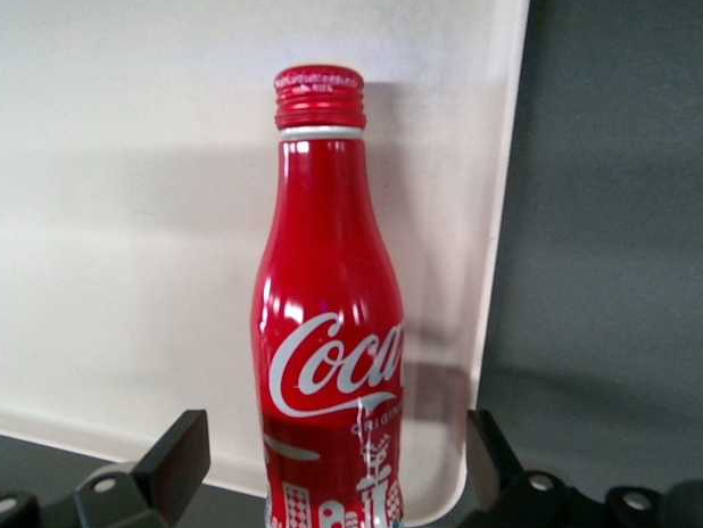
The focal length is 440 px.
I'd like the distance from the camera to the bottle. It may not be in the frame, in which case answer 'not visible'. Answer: 5 inches
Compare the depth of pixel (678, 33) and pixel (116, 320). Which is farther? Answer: pixel (116, 320)
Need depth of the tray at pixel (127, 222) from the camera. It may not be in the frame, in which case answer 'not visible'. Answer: 8 inches
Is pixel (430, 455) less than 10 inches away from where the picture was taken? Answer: yes
